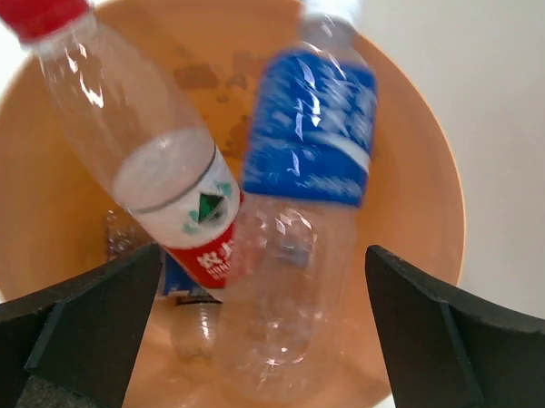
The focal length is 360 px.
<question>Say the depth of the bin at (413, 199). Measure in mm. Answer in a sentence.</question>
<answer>The distance between the lens and the bin at (413, 199) is 220 mm.</answer>
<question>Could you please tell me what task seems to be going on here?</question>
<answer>Picking up or placing a bottle</answer>
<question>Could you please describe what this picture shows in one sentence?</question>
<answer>Two clear plastic bottles rest in a round orange container on a pale surface, with a few other items beneath them and two dark gripper fingers in the foreground.</answer>
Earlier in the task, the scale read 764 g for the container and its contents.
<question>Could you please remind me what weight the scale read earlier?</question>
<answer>764 g</answer>
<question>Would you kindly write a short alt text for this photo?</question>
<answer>Gripper fingers over an orange container holding plastic bottles.</answer>
